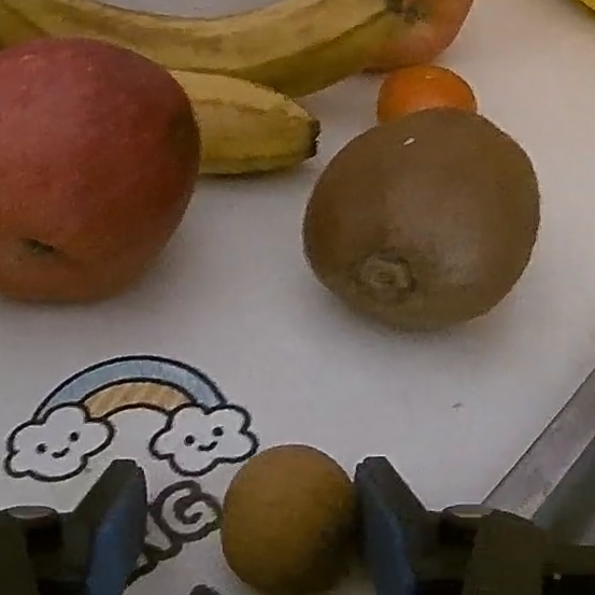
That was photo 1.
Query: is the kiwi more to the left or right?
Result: right
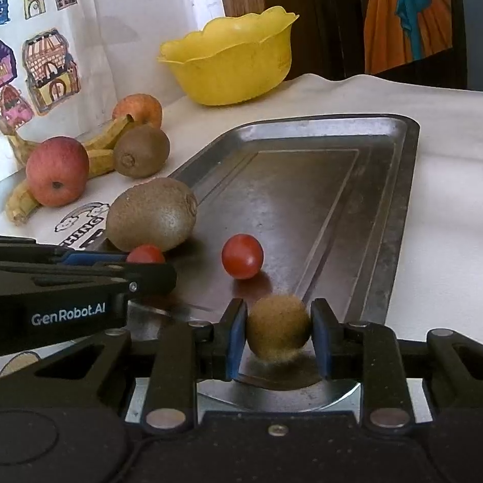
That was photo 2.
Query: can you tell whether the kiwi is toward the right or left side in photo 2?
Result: left
